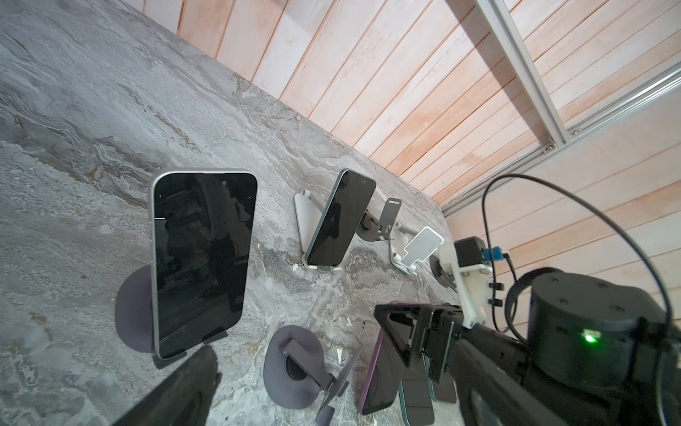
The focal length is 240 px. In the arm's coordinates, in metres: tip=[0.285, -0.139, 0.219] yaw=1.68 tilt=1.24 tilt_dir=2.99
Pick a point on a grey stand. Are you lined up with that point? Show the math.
Grey stand: pixel (296, 376)
Going straight down, the gripper lands at: (196, 402)
Offset right in the picture ≈ 0.103 m
Offset up in the picture ≈ 0.027 m
Picture right, in the arm's axes = (cos(yaw), sin(yaw)) = (cos(1.68), sin(1.68)) = (-0.109, 0.994)
Picture up, in the arm's axes = (-sin(yaw), cos(yaw)) = (-0.994, -0.109)
Move = offset right × picture right + offset up × picture up = 0.103 × (-0.109, 0.994) + 0.027 × (-0.994, -0.109) = (-0.038, 0.099) m
Goal = tip + move = (0.285, -0.139) + (-0.038, 0.099) = (0.247, -0.040) m
Distance to move = √((-0.038)² + 0.099²) = 0.106 m
Lined up (within 0.02 m)? 0.106 ≥ 0.02, so no
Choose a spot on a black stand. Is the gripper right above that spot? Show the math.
Black stand: pixel (133, 315)
Going straight down, the gripper lands at: (196, 402)
Offset right in the picture ≈ -0.075 m
Offset up in the picture ≈ 0.059 m
Picture right, in the arm's axes = (cos(yaw), sin(yaw)) = (cos(1.68), sin(1.68)) = (-0.109, 0.994)
Picture up, in the arm's axes = (-sin(yaw), cos(yaw)) = (-0.994, -0.109)
Move = offset right × picture right + offset up × picture up = -0.075 × (-0.109, 0.994) + 0.059 × (-0.994, -0.109) = (-0.050, -0.081) m
Goal = tip + move = (0.285, -0.139) + (-0.050, -0.081) = (0.235, -0.220) m
Distance to move = √((-0.050)² + (-0.081)²) = 0.095 m
Lined up (within 0.02 m)? 0.095 ≥ 0.02, so no
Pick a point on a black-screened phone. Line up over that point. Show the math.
Black-screened phone: pixel (204, 205)
Going straight down, the gripper lands at: (196, 402)
Offset right in the picture ≈ -0.060 m, after correcting for the viewing angle (in raw pixels, the point is right of the landing spot)
Offset up in the picture ≈ 0.092 m
Picture right, in the arm's axes = (cos(yaw), sin(yaw)) = (cos(1.68), sin(1.68)) = (-0.109, 0.994)
Picture up, in the arm's axes = (-sin(yaw), cos(yaw)) = (-0.994, -0.109)
Move = offset right × picture right + offset up × picture up = -0.060 × (-0.109, 0.994) + 0.092 × (-0.994, -0.109) = (-0.085, -0.070) m
Goal = tip + move = (0.285, -0.139) + (-0.085, -0.070) = (0.200, -0.209) m
Distance to move = √((-0.085)² + (-0.070)²) = 0.110 m
Lined up to begin with (within 0.02 m)? 0.110 ≥ 0.02, so no
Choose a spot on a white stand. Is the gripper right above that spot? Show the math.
White stand: pixel (410, 250)
Going straight down, the gripper lands at: (196, 402)
Offset right in the picture ≈ 0.332 m
Offset up in the picture ≈ 0.255 m
Picture right, in the arm's axes = (cos(yaw), sin(yaw)) = (cos(1.68), sin(1.68)) = (-0.109, 0.994)
Picture up, in the arm's axes = (-sin(yaw), cos(yaw)) = (-0.994, -0.109)
Move = offset right × picture right + offset up × picture up = 0.332 × (-0.109, 0.994) + 0.255 × (-0.994, -0.109) = (-0.290, 0.302) m
Goal = tip + move = (0.285, -0.139) + (-0.290, 0.302) = (-0.005, 0.163) m
Distance to move = √((-0.290)² + 0.302²) = 0.419 m
Lined up (within 0.02 m)? 0.419 ≥ 0.02, so no
